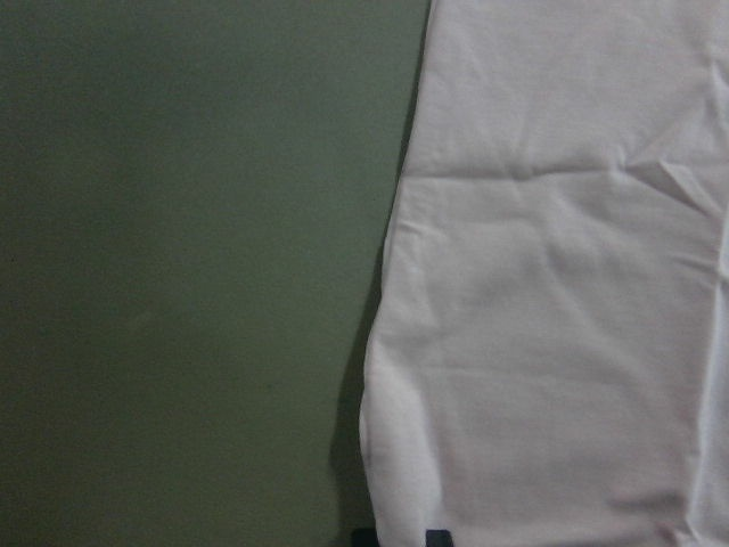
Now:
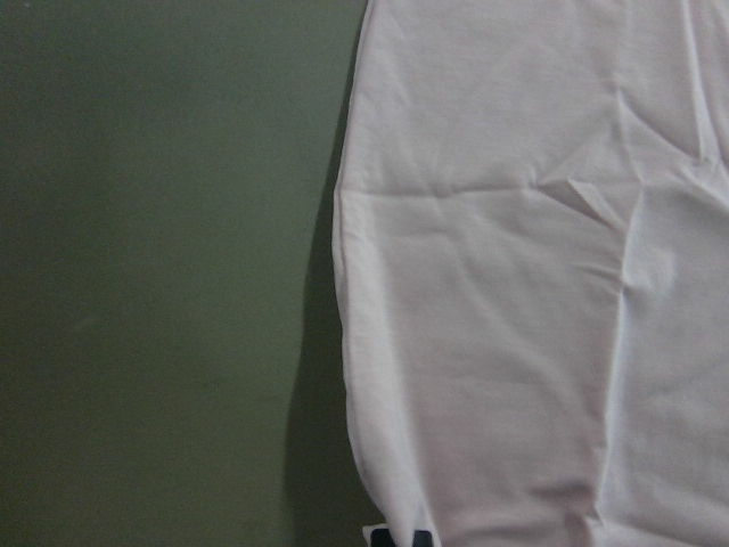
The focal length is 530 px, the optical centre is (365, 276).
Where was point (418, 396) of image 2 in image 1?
[493, 395]
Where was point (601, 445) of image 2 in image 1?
[695, 453]
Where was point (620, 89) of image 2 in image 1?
[715, 62]
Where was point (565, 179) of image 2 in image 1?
[656, 160]
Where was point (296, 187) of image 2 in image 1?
[363, 169]
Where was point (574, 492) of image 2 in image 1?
[663, 504]
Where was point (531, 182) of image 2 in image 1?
[620, 164]
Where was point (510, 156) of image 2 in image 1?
[595, 136]
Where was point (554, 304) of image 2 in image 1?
[642, 298]
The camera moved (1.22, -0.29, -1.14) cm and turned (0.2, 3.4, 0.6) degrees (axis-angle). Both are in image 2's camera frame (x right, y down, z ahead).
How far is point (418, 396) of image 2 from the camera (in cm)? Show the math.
Match in image 1: (493, 395)
Lens distortion: small
Corrected for the turn = (493, 395) rotated by (-0.2, -3.4, -0.6) degrees = (461, 394)
Shift in x = 461 - 418 = 43 px
Pixels from centre = 461 - 365 = 96 px
Depth = (focal length * move right - pixels from centre * move ahead) / shift = (530 * 1.22 - 96 * (-1.14)) / 43 = (646.6 - (-109.44)) / 43 = 756.04 / 43 = 17.6 cm
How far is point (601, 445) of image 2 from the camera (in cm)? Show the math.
Match in image 1: (695, 453)
Lens distortion: small
Corrected for the turn = (695, 453) rotated by (-0.2, -3.4, -0.6) degrees = (655, 446)
Shift in x = 655 - 601 = 54 px
Pixels from centre = 655 - 365 = 290 px
Depth = (focal length * move right - pixels from centre * move ahead) / shift = (530 * 1.22 - 290 * (-1.14)) / 54 = (646.6 - (-330.6)) / 54 = 977.2 / 54 = 18.1 cm
